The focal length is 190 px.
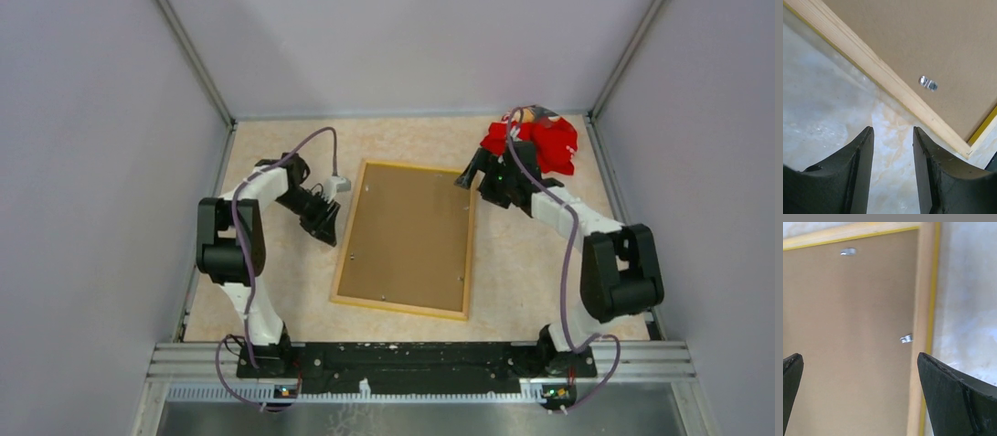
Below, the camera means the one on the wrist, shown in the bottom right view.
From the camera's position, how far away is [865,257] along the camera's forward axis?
0.793ft

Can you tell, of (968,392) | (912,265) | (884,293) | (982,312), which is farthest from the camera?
(884,293)

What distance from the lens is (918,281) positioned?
21.7 cm

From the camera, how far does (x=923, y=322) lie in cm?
22.3

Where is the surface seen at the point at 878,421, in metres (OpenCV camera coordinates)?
(-0.017, 0.134, 0.276)

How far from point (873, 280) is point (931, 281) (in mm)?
72

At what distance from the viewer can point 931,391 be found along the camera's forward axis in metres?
0.125

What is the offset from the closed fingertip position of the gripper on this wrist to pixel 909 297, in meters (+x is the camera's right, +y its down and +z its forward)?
(0.045, -0.058, 0.078)

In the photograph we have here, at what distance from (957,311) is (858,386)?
0.563 ft

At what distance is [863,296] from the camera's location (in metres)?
0.252

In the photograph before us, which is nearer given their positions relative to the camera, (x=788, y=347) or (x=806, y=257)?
(x=806, y=257)

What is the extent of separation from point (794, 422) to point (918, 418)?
0.284 meters

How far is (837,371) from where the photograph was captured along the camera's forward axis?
29.7 cm

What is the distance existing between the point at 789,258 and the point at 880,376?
24.3 centimetres

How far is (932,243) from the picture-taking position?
20.3 cm

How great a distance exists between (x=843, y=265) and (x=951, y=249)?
13.8cm

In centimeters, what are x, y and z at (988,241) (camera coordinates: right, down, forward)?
(8.8, -7.8, 18.5)

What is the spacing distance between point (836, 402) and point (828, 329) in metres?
0.123

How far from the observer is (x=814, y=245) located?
0.905 feet

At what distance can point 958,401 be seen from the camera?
9.1 cm

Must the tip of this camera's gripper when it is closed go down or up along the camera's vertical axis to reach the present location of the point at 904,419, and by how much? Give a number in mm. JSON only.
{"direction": "down", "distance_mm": 98}

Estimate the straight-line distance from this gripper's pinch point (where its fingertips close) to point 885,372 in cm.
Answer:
11.7

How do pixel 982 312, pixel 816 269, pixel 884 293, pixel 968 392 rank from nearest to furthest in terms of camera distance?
pixel 968 392
pixel 982 312
pixel 884 293
pixel 816 269

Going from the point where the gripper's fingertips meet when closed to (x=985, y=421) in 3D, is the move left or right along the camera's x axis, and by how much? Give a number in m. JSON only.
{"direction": "right", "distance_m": 0.057}

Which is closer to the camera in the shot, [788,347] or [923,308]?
[923,308]

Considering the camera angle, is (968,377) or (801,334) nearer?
(968,377)

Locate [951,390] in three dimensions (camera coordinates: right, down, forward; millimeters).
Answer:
(30, 30, 98)
